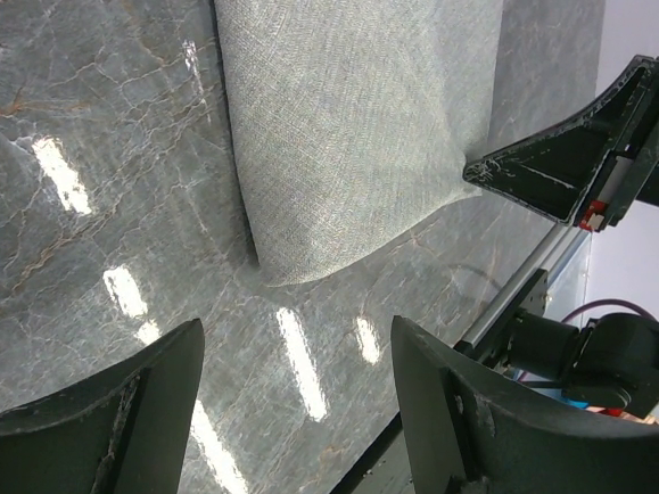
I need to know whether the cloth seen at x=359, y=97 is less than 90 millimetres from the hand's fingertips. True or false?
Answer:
False
